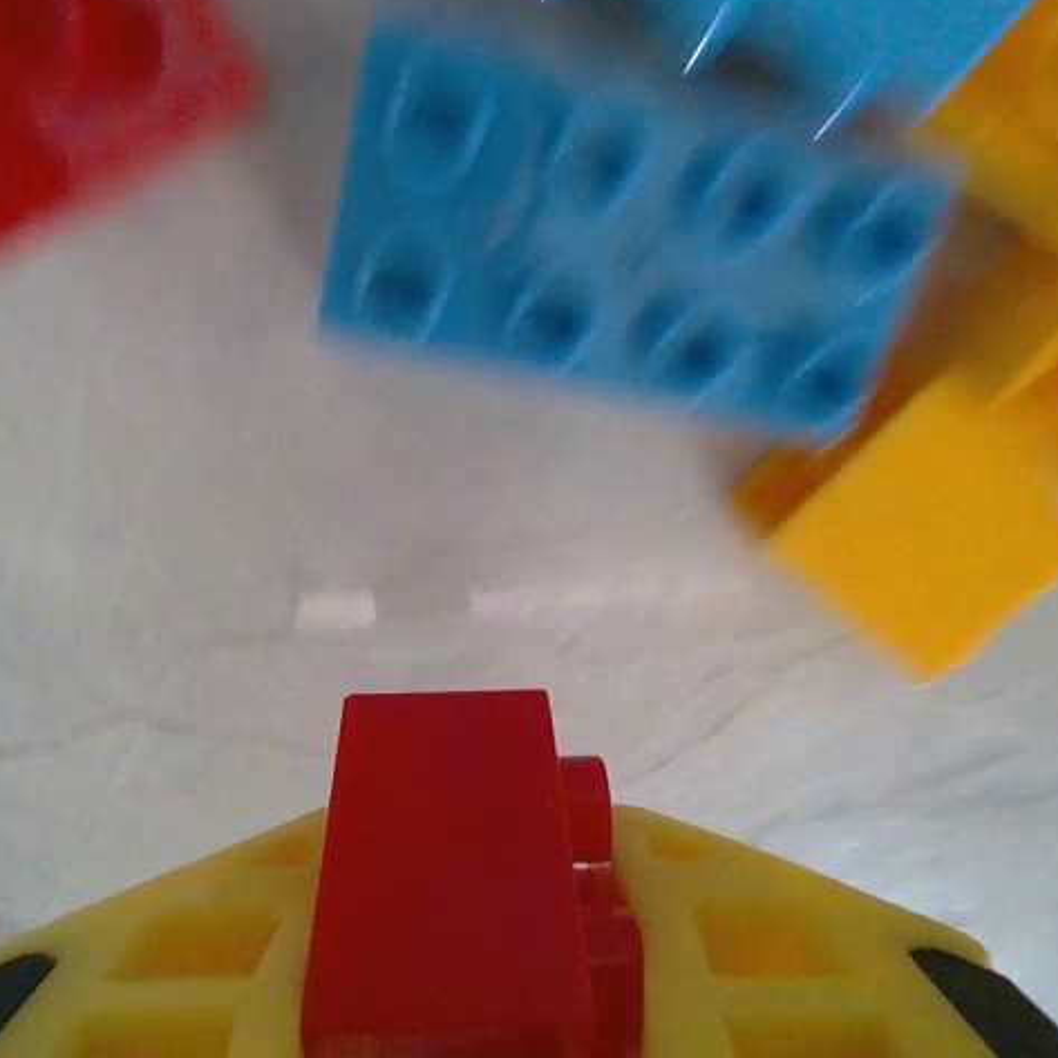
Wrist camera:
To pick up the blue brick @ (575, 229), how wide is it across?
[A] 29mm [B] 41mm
A
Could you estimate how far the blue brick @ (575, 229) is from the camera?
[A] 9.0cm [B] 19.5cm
A
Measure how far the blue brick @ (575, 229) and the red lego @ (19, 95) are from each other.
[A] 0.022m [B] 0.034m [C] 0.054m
C
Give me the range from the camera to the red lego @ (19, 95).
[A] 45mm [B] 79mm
B
